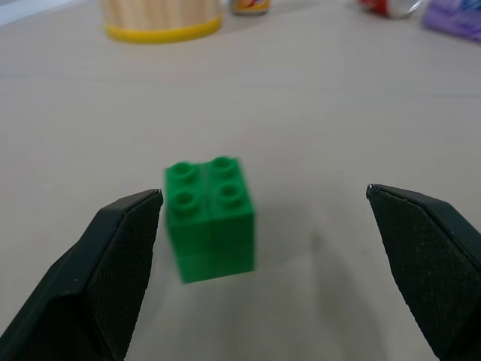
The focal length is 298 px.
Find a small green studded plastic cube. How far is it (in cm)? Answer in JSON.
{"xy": [210, 219], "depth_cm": 10.6}
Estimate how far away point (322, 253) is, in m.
0.136
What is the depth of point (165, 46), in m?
0.361
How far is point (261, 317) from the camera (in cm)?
11.4
